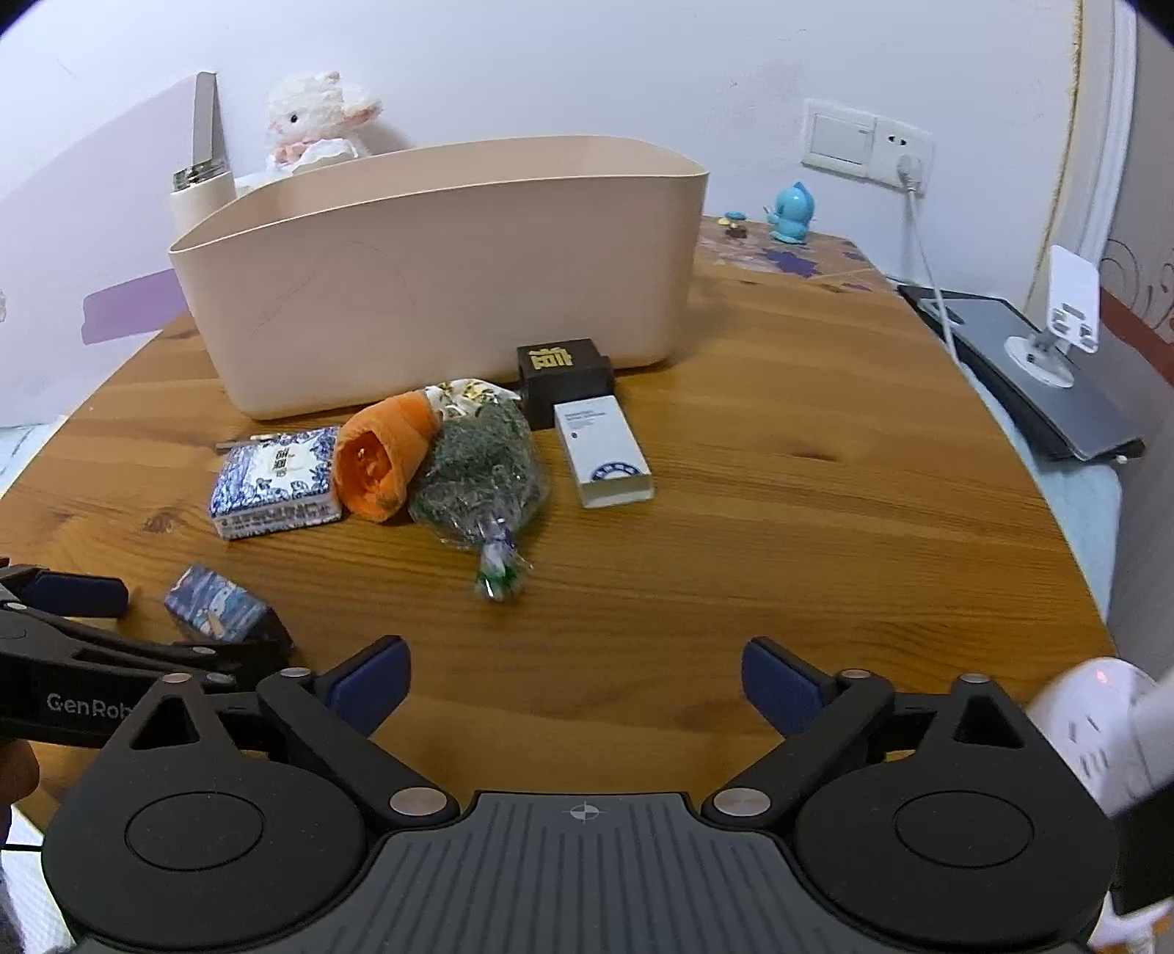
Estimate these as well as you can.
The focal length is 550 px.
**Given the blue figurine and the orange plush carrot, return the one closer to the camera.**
The orange plush carrot.

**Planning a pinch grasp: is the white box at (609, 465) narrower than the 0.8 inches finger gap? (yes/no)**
No.

